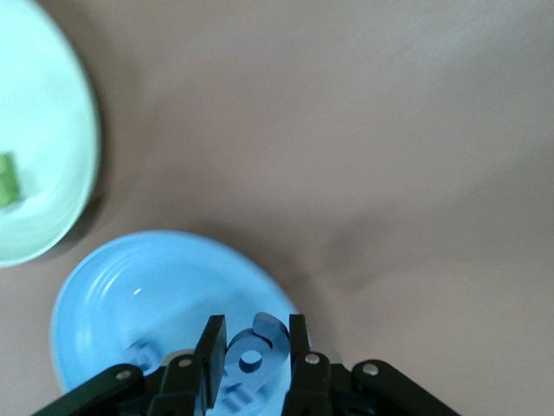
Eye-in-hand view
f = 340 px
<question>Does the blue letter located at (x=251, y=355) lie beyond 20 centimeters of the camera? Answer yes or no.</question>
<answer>No.</answer>
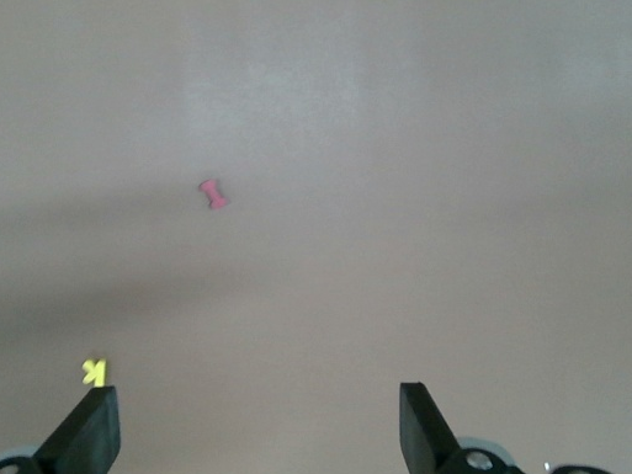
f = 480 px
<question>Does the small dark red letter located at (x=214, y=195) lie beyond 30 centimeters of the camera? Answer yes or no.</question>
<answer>Yes.</answer>
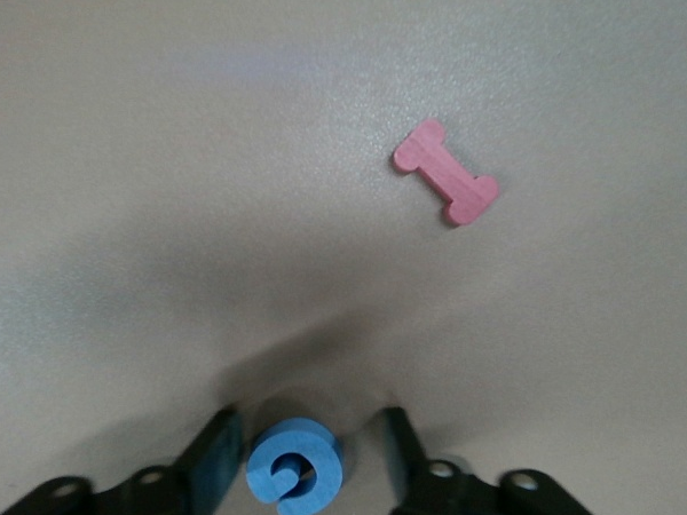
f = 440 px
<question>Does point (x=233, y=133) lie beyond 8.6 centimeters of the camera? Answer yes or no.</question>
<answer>Yes.</answer>
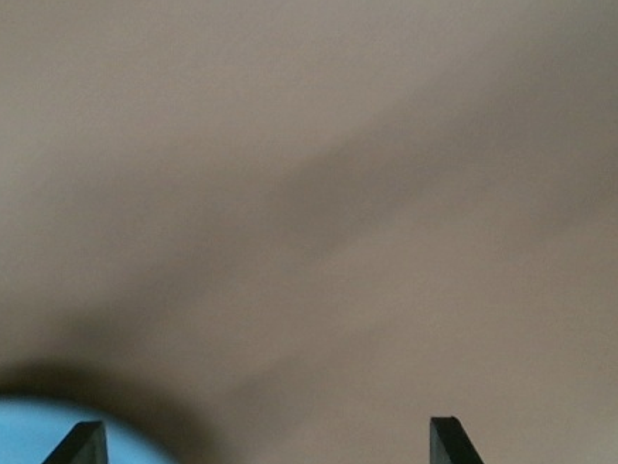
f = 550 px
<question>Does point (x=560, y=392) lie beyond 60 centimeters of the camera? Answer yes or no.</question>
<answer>No.</answer>
